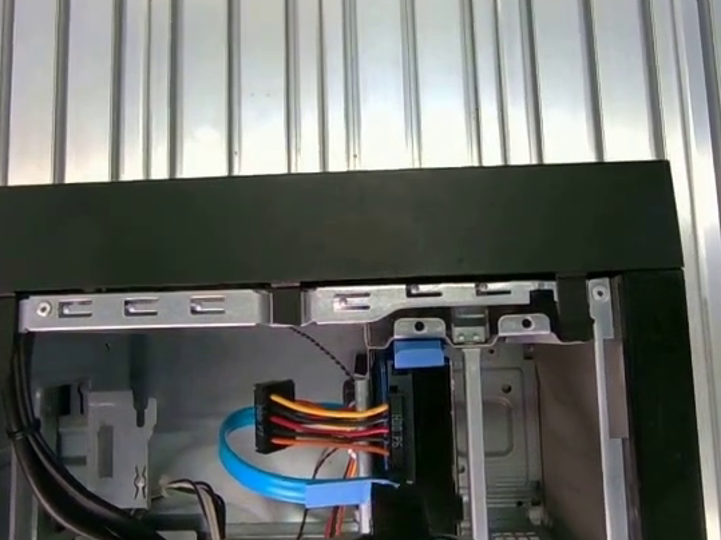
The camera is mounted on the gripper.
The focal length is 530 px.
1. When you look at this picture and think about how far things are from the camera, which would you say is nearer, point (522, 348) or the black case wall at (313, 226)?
The black case wall at (313, 226)
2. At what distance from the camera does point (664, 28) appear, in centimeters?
35.6 centimeters
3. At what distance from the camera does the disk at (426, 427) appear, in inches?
7.0 inches
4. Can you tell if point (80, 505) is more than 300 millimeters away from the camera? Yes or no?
No
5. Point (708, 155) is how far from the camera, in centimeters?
34.3 centimeters
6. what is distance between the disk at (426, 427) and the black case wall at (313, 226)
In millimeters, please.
78 millimeters
